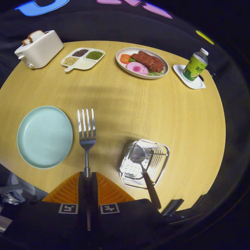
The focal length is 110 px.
distance from camera to the pale green plate at (44, 136) - 27 centimetres
lens-to-bench at (142, 104) distance - 34 centimetres
camera range to pixel (0, 93) - 30 centimetres
depth order pixel (138, 149) vs pixel (72, 68) - farther - pixel (72, 68)
pixel (99, 141) depth from viewpoint - 29 centimetres
